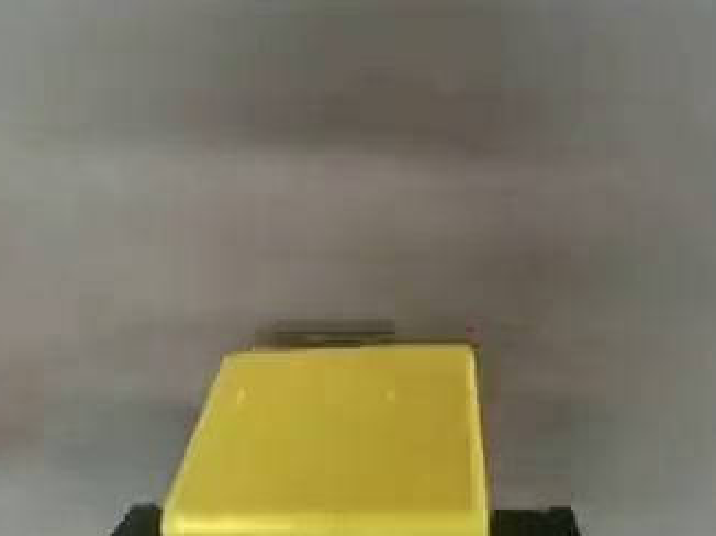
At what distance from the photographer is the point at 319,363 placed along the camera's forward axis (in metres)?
0.159

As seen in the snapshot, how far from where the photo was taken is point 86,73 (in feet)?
0.551

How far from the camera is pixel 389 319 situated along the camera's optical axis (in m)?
0.187

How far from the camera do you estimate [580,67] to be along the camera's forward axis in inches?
6.29

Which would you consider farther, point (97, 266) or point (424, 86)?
point (97, 266)

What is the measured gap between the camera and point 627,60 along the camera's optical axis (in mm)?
158

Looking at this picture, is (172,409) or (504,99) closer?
(504,99)

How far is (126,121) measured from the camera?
172mm

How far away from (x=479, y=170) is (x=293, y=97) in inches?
1.56

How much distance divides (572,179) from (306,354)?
2.50 inches

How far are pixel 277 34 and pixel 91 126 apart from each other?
43mm

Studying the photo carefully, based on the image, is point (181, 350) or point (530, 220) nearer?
point (530, 220)

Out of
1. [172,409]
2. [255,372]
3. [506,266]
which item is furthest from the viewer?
[172,409]

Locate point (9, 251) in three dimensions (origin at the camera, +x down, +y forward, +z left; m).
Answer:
(-0.004, 0.187, 0.075)

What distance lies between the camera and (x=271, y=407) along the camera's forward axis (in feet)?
0.479

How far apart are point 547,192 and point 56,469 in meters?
0.137

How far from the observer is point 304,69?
0.164 metres

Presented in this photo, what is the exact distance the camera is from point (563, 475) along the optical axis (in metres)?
0.202

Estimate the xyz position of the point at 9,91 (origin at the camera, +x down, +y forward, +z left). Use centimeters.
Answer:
(-3.5, 17.1, 6.8)

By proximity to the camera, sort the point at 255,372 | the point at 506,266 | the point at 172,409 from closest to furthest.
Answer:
the point at 255,372 → the point at 506,266 → the point at 172,409

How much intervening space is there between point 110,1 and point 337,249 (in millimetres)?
65

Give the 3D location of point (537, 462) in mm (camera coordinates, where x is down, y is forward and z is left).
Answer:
(47, 201, -43)
